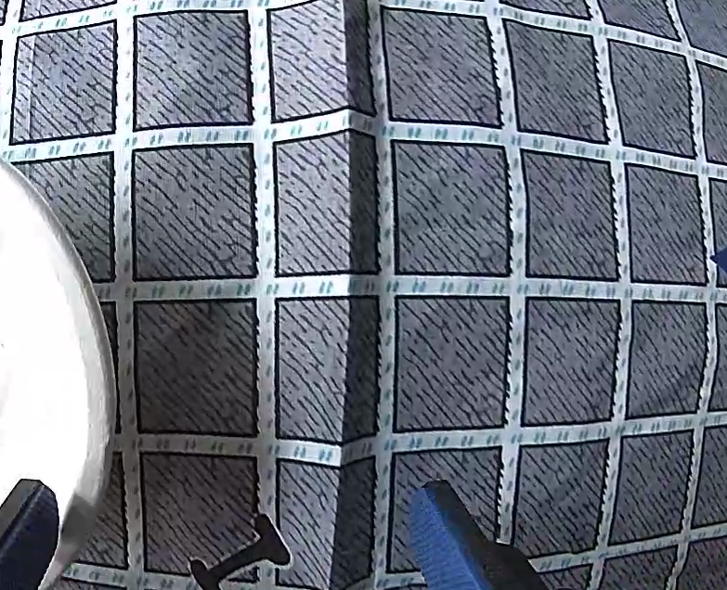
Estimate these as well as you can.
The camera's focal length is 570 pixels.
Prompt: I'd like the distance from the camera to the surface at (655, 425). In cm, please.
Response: approx. 18.2 centimetres

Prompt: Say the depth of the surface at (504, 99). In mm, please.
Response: approx. 173 millimetres

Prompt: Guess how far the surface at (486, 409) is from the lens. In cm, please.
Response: approx. 17.4 centimetres

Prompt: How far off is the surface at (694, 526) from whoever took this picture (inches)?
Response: approx. 7.3 inches

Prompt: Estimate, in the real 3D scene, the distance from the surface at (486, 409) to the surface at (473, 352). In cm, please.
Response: approx. 1.8 centimetres

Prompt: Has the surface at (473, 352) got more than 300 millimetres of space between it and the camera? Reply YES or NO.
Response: NO

